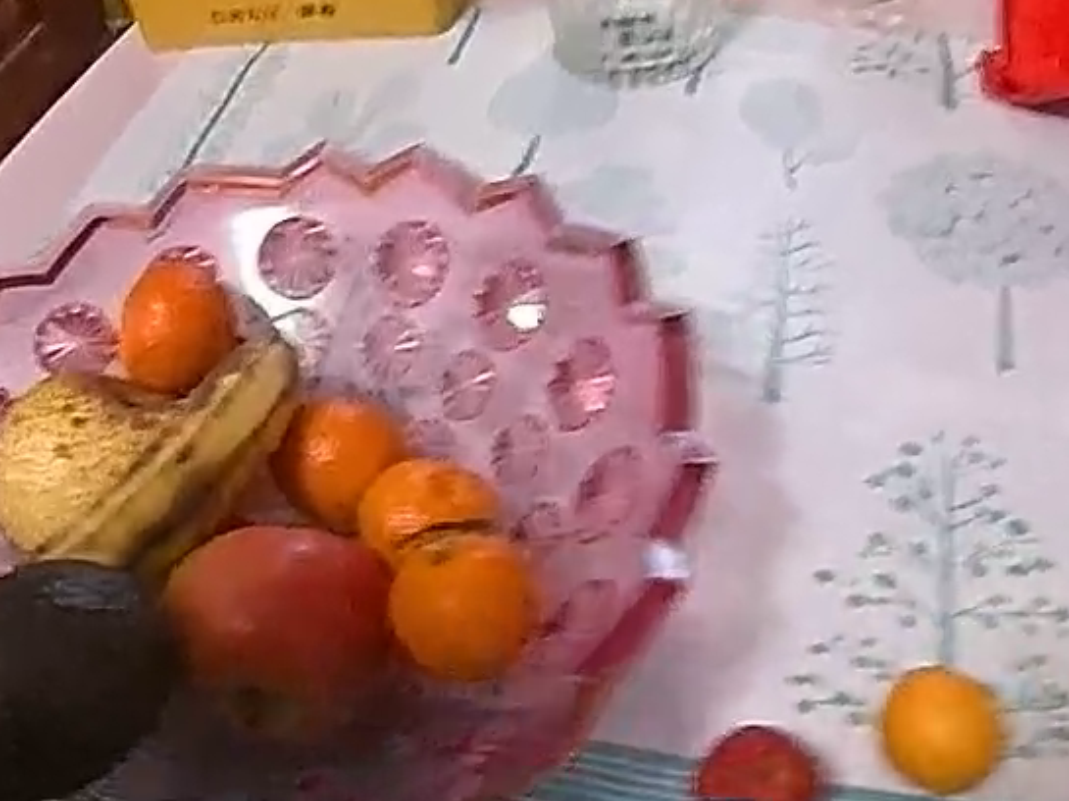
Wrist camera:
### Reading this image like a line of English text, which would you reach first, the orange at [458, 593] or the apple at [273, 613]?
the apple

### Seen from the camera, does reaching the orange at [458, 593] from its right put the hand between the dark avocado and the orange at [458, 593]?
no

### Would pushing the dark avocado away from the apple send it rightward in this image?
no

